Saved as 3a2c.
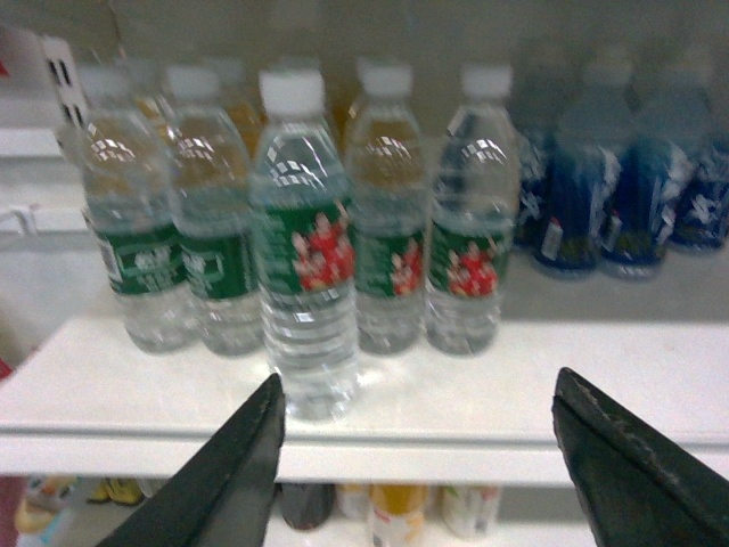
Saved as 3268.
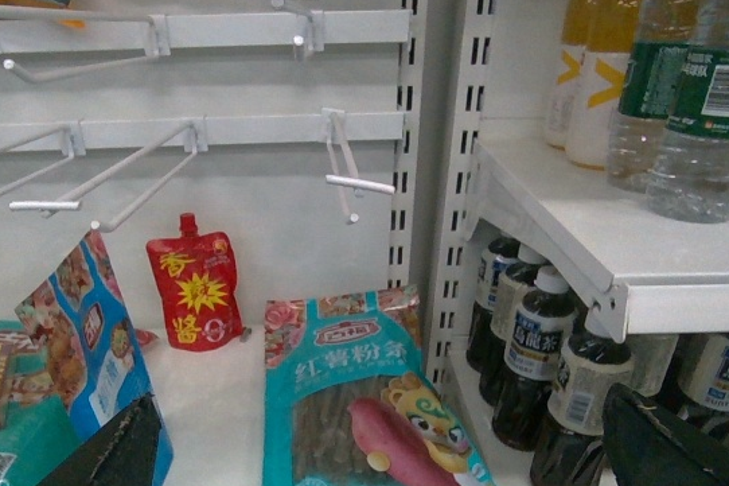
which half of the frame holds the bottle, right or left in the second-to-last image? right
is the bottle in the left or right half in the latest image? right
